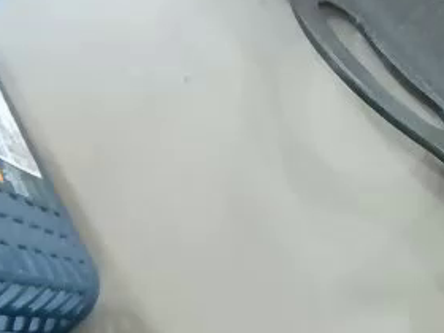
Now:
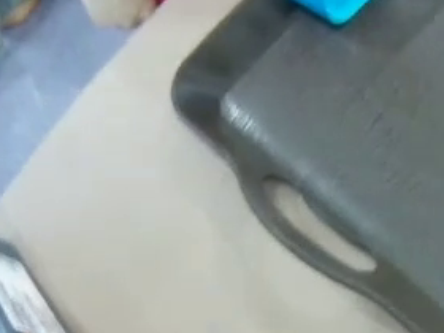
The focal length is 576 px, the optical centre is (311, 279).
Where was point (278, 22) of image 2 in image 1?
out of view
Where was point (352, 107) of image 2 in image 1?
out of view
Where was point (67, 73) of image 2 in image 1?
out of view
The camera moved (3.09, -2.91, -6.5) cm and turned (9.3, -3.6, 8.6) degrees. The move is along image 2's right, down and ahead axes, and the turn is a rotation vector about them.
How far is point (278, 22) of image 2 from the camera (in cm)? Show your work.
Match in image 1: out of view, so can't triangulate
Depth: about 36.4 cm
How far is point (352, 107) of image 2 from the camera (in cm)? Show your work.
Match in image 1: out of view, so can't triangulate
Depth: about 33.8 cm
